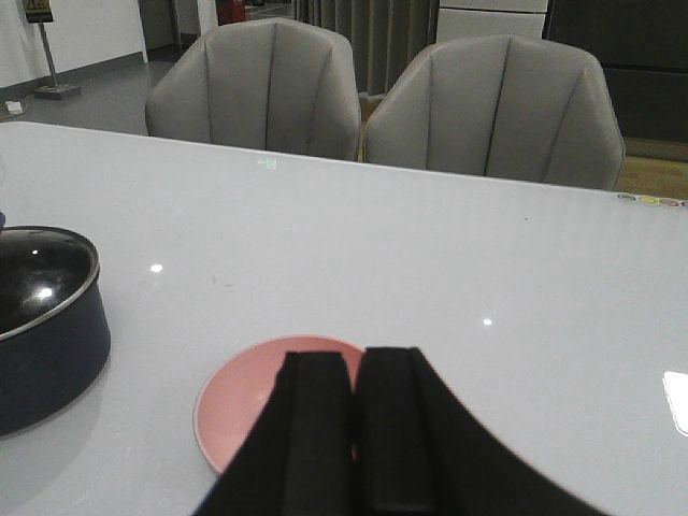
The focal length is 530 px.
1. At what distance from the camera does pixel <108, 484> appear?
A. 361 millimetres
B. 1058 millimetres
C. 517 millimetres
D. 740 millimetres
A
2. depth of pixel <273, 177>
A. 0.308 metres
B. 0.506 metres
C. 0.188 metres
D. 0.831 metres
D
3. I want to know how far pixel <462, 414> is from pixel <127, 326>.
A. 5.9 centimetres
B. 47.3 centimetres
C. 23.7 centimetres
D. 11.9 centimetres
B
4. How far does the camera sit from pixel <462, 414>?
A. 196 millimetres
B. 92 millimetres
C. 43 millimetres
B
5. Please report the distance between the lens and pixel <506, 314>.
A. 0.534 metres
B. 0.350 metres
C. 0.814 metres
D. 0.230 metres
A
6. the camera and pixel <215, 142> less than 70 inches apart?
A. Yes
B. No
A
